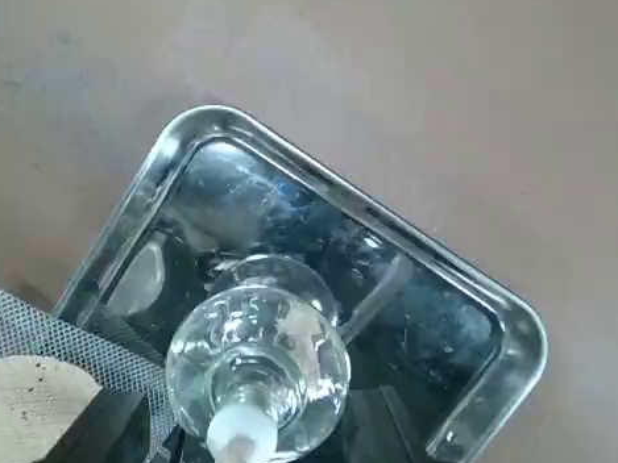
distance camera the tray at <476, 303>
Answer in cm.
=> ~25 centimetres
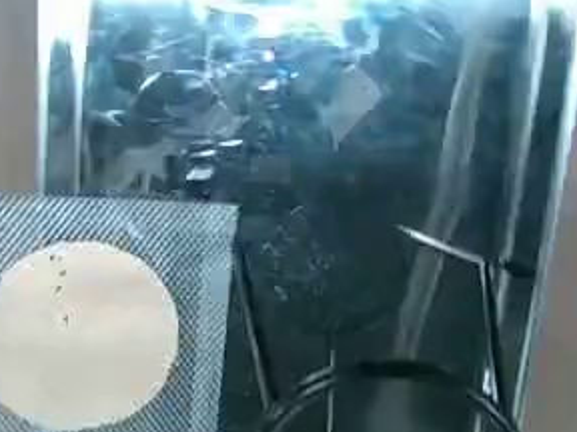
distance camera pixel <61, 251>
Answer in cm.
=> ~31 centimetres
